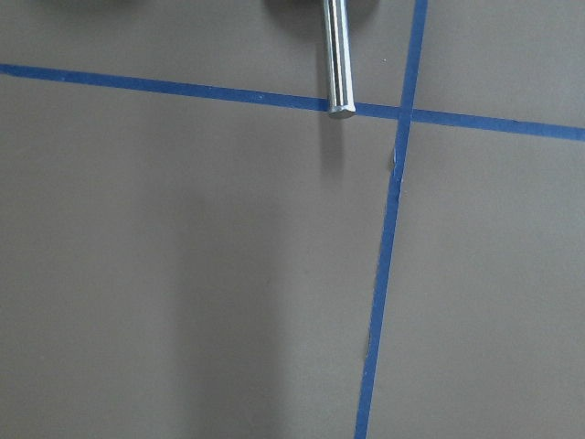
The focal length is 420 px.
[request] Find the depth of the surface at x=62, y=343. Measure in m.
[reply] Approximately 0.37 m.
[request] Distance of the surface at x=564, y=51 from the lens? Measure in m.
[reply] Roughly 0.33 m from the viewpoint.
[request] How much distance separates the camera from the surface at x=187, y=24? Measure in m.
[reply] That's 0.35 m.
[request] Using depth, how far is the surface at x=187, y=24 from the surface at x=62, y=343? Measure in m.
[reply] Close to 0.29 m.
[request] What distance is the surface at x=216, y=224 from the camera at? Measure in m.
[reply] Looks like 0.35 m.
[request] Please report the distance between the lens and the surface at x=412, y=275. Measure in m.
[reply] The camera is 0.35 m from the surface at x=412, y=275.
